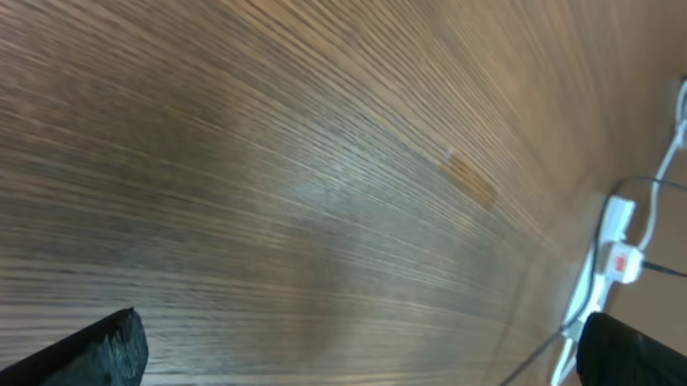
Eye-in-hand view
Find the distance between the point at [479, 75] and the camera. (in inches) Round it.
approx. 10 inches
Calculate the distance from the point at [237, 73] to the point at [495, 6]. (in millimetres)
approx. 164 millimetres
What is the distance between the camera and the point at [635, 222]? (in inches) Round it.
approx. 31 inches
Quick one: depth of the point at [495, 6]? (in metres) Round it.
approx. 0.24 metres
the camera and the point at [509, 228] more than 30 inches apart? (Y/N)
N
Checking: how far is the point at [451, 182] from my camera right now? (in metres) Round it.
approx. 0.26 metres
